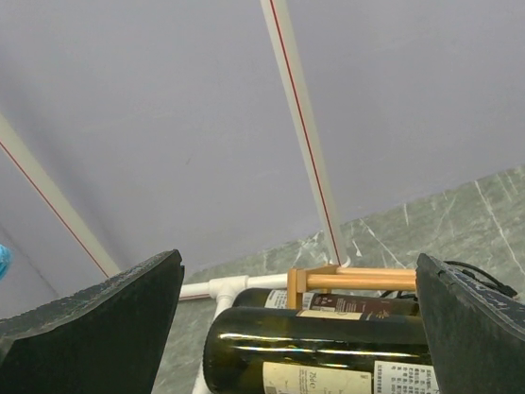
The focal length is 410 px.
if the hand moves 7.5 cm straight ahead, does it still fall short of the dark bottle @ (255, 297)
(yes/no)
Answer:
yes
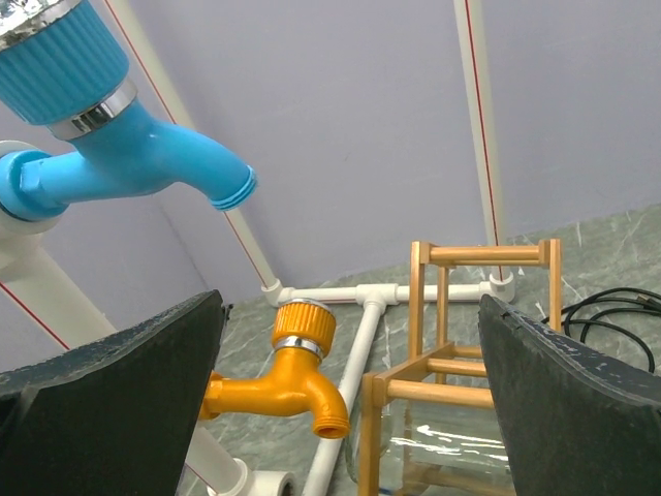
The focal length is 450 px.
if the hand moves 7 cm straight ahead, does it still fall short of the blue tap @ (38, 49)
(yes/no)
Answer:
no
